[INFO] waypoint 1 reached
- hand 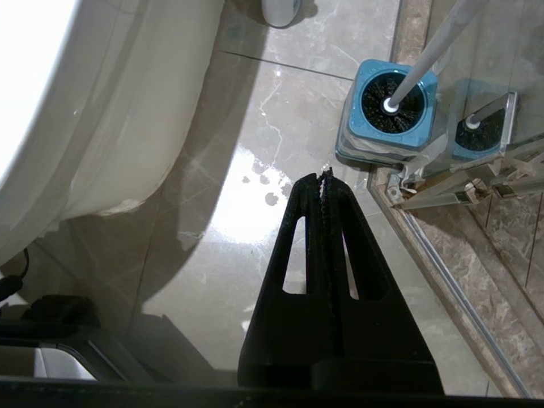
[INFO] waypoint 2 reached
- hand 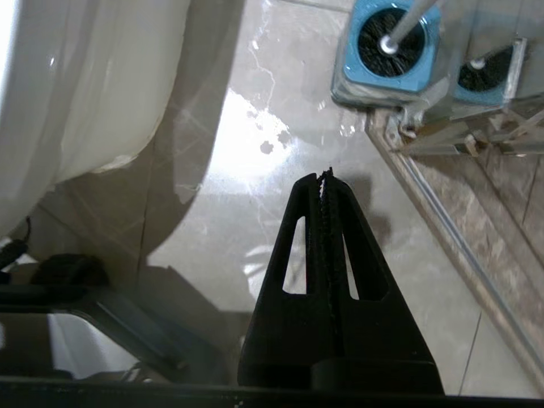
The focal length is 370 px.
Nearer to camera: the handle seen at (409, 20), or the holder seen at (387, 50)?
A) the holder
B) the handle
B
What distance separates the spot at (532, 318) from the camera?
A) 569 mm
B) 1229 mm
A
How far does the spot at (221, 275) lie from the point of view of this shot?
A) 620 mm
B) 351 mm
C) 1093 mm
A
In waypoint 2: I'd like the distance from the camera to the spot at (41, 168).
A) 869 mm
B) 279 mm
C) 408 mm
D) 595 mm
B
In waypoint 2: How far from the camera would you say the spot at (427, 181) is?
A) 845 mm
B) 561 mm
B
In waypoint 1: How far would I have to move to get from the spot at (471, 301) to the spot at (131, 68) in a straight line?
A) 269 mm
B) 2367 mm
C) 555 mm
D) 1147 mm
C
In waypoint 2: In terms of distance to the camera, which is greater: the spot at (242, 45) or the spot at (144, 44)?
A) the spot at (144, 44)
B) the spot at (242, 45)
B
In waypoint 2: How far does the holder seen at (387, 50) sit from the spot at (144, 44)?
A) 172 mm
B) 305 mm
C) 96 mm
B
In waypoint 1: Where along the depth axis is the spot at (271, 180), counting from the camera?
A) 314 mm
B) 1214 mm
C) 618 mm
C
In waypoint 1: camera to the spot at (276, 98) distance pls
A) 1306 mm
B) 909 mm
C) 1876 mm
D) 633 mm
D
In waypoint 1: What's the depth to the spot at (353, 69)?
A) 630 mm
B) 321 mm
A
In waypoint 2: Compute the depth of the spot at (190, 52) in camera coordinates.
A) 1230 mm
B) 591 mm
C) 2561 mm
B
